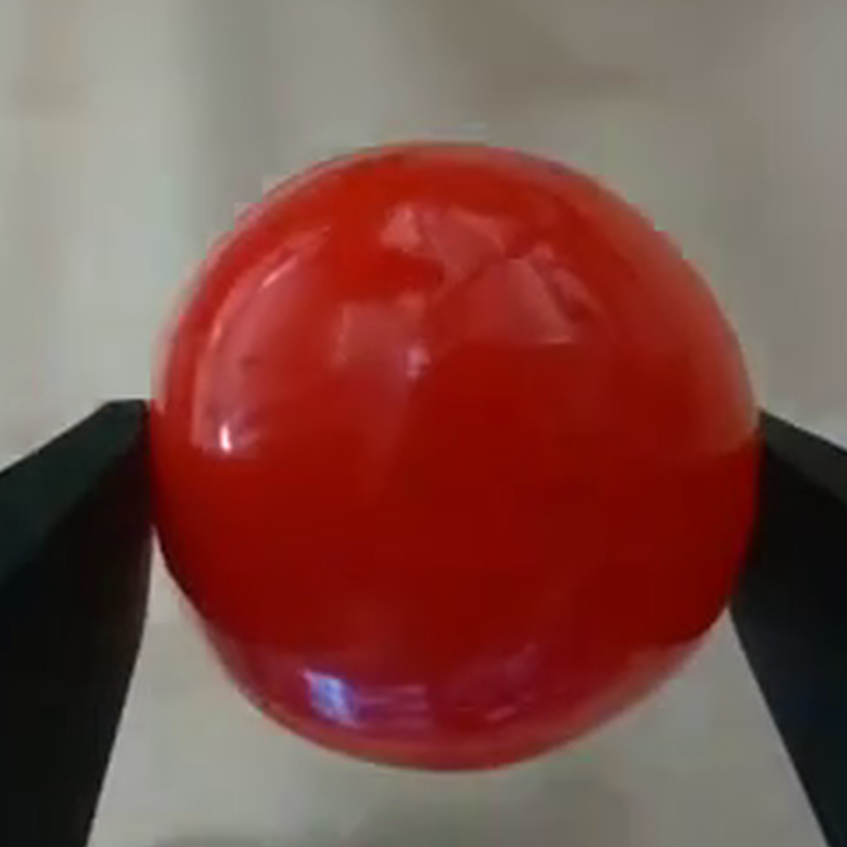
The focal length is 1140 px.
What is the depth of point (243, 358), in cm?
8.8
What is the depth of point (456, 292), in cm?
8.4
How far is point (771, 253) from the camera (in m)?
0.263
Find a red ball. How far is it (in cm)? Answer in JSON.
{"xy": [453, 421], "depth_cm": 8.3}
